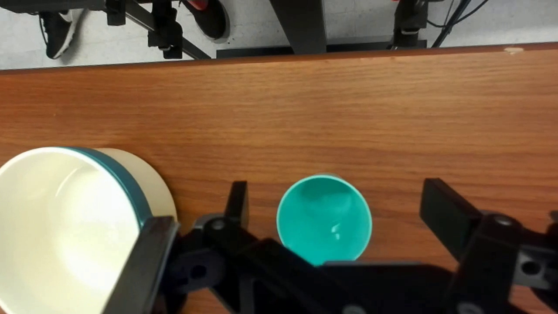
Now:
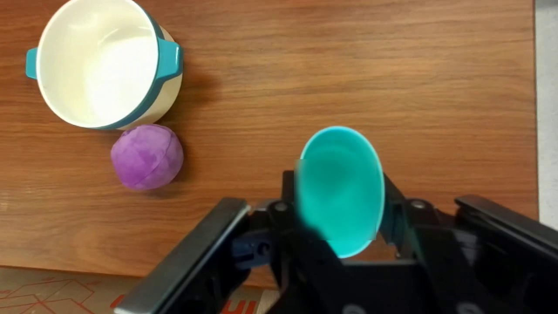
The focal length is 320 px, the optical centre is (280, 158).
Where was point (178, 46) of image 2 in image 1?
hidden
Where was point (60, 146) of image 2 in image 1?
hidden
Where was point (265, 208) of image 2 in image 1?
on the gripper
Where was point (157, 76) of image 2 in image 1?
hidden
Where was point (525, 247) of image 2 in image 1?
on the gripper
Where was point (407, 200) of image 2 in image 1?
on the gripper
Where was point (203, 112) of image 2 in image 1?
hidden
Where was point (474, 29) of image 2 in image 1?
out of view
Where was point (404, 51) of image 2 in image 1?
hidden
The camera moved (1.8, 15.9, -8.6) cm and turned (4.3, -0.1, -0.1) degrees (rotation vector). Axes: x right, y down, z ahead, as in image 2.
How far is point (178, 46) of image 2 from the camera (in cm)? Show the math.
Match in image 1: hidden, so can't triangulate
Depth ≈ 28.0 cm
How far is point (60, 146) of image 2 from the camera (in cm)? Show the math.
Match in image 1: hidden, so can't triangulate
Depth ≈ 36.8 cm
